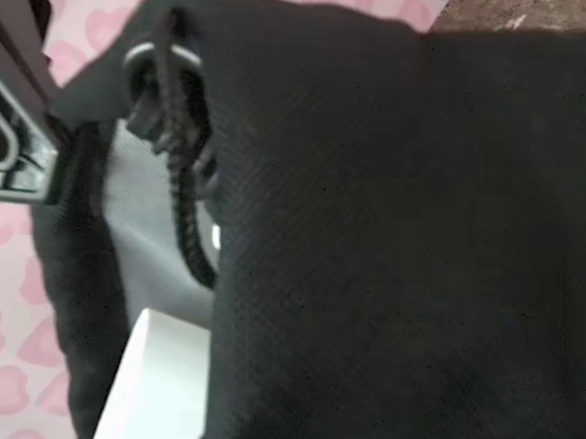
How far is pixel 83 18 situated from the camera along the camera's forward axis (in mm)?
564

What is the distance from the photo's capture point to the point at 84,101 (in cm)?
12.3

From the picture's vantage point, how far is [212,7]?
8.6 cm

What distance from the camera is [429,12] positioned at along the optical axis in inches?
30.58

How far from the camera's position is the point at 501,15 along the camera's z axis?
61.1 cm

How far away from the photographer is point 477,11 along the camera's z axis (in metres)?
0.643

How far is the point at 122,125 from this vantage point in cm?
12.4

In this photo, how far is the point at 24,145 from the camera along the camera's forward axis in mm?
127

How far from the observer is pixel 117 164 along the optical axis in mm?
129
